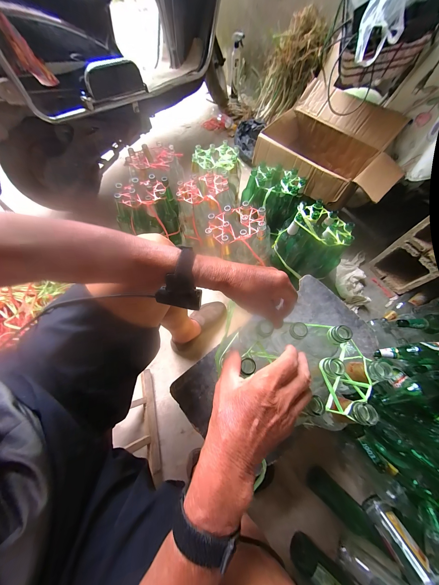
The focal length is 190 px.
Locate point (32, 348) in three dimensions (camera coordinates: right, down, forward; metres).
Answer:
(-0.302, 0.090, 0.309)

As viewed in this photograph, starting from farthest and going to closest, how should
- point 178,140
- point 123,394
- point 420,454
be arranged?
point 178,140, point 420,454, point 123,394

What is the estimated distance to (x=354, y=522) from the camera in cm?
55.4

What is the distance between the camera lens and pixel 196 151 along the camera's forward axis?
84.3 cm

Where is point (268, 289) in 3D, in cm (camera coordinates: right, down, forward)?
(6.9, -0.4, 27.3)

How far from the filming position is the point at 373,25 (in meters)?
0.56

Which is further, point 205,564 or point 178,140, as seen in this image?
point 178,140

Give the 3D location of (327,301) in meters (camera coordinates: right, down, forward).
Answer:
(0.341, 0.028, 0.604)

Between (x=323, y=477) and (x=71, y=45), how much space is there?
1.70 m

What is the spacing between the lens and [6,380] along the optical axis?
11.36 inches

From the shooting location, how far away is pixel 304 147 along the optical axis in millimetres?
1006

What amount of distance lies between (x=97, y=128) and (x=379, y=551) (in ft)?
5.92

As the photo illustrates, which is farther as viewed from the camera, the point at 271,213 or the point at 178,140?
the point at 178,140

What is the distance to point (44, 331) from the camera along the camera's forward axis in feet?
1.04

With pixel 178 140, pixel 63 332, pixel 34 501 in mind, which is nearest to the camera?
pixel 34 501

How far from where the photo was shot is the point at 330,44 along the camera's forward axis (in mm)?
946

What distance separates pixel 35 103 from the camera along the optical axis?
68.2 centimetres

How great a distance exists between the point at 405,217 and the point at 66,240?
1249mm

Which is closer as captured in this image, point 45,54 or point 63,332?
point 63,332

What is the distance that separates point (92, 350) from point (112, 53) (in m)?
1.15

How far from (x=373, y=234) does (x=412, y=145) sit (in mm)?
371

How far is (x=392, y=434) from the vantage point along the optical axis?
22.53 inches

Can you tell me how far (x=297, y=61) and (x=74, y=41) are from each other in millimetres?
1095
